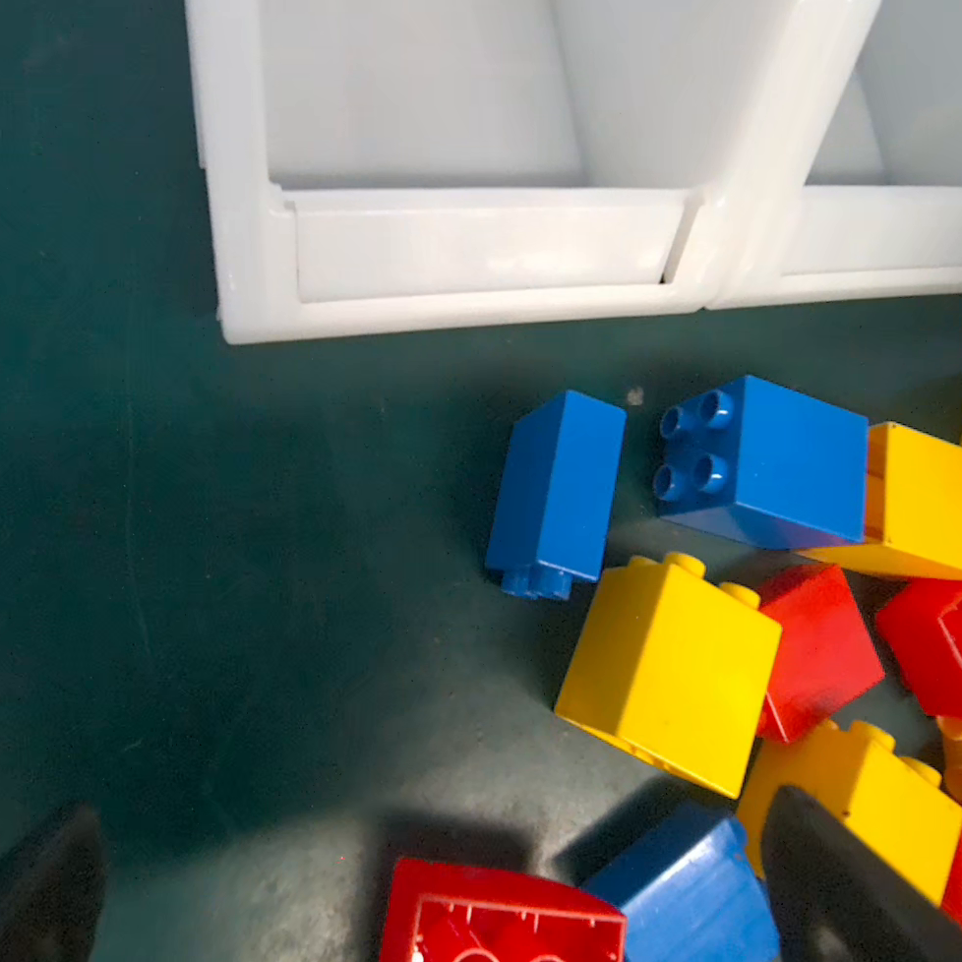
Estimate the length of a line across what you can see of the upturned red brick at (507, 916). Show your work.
Real span ~ 5.0 cm
Edges: (387, 916), (623, 916)
Apparent span = 623 - 387 = 236 px
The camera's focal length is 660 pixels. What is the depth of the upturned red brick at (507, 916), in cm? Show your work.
Depth = focal length * real span / apparent span = 660 * 5.0 / 236 = 14.0 cm
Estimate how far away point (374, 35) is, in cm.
18.3
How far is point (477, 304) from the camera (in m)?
0.15
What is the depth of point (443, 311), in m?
0.14
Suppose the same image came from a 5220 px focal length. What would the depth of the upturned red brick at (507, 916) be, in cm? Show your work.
Depth = focal length * real span / apparent span = 5220 * 5.0 / 236 = 110.6 cm
